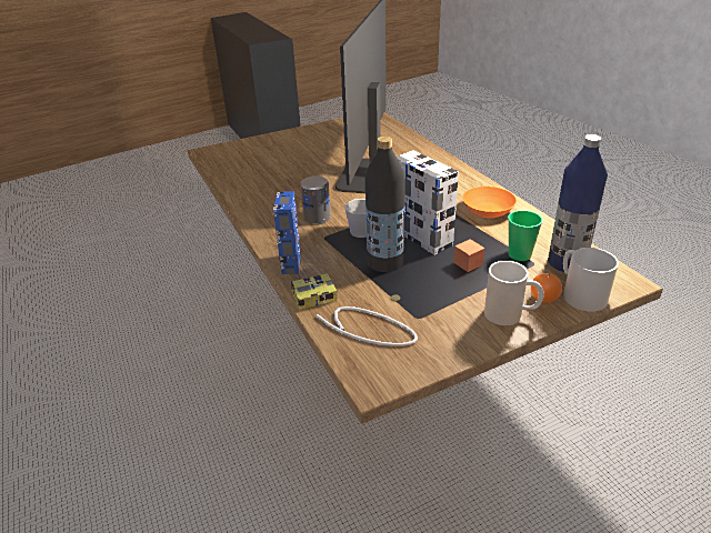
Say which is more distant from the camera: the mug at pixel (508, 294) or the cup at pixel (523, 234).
the cup
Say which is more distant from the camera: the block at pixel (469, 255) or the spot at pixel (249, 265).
the spot at pixel (249, 265)
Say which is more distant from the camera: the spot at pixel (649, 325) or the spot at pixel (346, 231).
the spot at pixel (649, 325)
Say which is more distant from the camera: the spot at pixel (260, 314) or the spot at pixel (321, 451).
the spot at pixel (260, 314)
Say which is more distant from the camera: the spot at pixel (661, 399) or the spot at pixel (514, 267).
the spot at pixel (661, 399)
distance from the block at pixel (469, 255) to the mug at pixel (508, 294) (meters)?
0.20 m
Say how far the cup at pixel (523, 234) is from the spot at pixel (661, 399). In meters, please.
0.93 m
